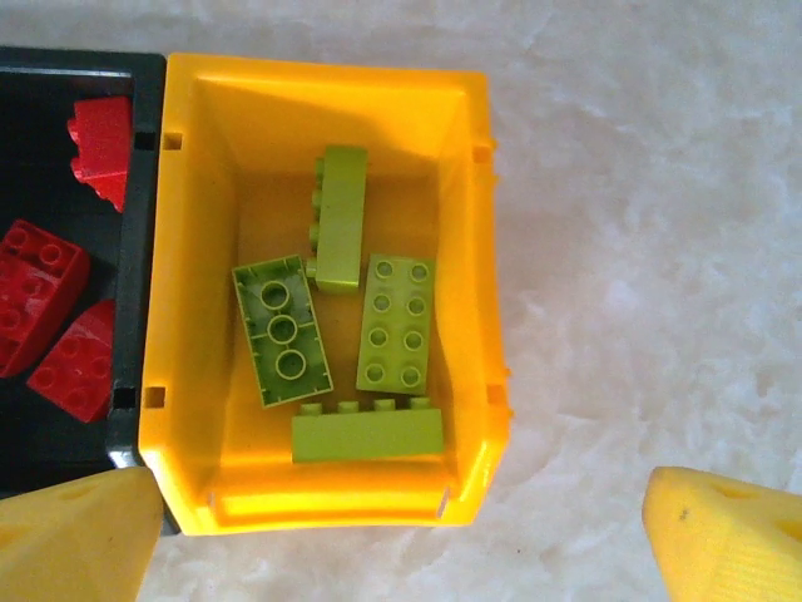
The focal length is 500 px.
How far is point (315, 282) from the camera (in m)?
0.232
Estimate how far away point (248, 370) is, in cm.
23.4
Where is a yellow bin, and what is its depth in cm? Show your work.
Pixel: (330, 78)
Opposite edges: (317, 527), (348, 68)
Size in pixels = √((348 − 317)² + (527 − 68)²) = 460 px
Physical size ≈ 18.0 cm
Distance = focal length × physical size ÷ size in pixels = 500 × 18.0 ÷ 460 = 19.6 cm
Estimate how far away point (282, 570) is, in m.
0.228
